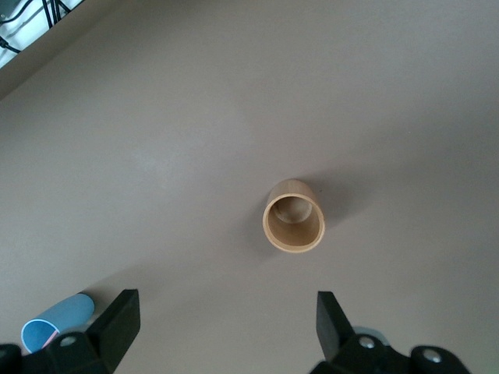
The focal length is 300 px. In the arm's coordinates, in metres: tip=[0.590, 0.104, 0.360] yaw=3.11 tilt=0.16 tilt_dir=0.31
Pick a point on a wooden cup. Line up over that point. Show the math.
Wooden cup: pixel (293, 216)
Spot straight below the gripper: (269, 201)
Gap right in the image ≈ 0.033 m
Gap up in the image ≈ -0.048 m
Image right, in the arm's axes = (cos(yaw), sin(yaw)) = (cos(3.11), sin(3.11)) = (-1.000, 0.032)
Image up, in the arm's axes = (-sin(yaw), cos(yaw)) = (-0.032, -1.000)
Move = gap right * image right + gap up * image up = 0.033 * (-1.000, 0.032) + (-0.048) * (-0.032, -1.000) = (-0.031, 0.049) m
Goal = tip + move = (0.590, 0.104) + (-0.031, 0.049) = (0.559, 0.153) m
Length of the move = sqrt((-0.031)^2 + 0.049^2) = 0.058 m
Lined up before moving (within 0.02 m)? 0.058 >= 0.02, so no
